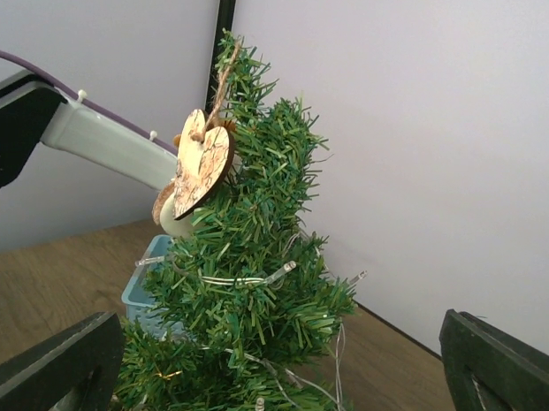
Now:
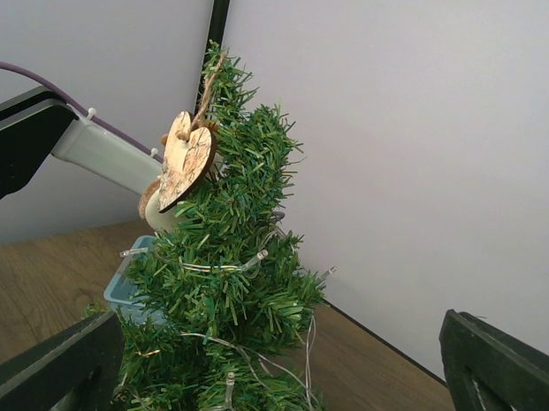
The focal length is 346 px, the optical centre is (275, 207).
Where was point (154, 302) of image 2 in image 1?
[173, 315]
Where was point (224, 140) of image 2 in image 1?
[243, 139]
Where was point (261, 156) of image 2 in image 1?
[283, 155]
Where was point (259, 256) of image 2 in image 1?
[286, 268]
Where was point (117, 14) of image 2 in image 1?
[123, 8]
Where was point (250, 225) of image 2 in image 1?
[273, 231]
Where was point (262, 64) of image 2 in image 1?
[273, 54]
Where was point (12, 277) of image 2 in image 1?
[31, 281]
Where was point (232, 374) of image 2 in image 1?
[261, 398]
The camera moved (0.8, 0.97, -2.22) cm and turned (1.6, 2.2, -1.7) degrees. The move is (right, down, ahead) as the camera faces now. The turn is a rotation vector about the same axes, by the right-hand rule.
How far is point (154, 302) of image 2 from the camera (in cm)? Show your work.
Same point in image 1: (173, 315)
Lens distortion: small
Corrected for the turn = (173, 315) rotated by (-1.6, -2.2, 1.7) degrees = (154, 324)
Shift in y = 324 - 302 = 22 px
Pixels from centre = 324 - 207 = 117 px
Depth = (focal length × move down - pixels from centre × move ahead) / shift = (346 × 0.97 - 117 × (-2.22)) / 22 = (335.62 - (-259.74)) / 22 = 595.36 / 22 = 27.1 cm
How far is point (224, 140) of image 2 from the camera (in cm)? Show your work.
Same point in image 1: (243, 139)
Lens distortion: small
Corrected for the turn = (243, 139) rotated by (-1.6, -2.2, 1.7) degrees = (232, 148)
Shift in x = 232 - 224 = 8 px, too small to triangulate
Depth by eye ≈ 24.2 cm
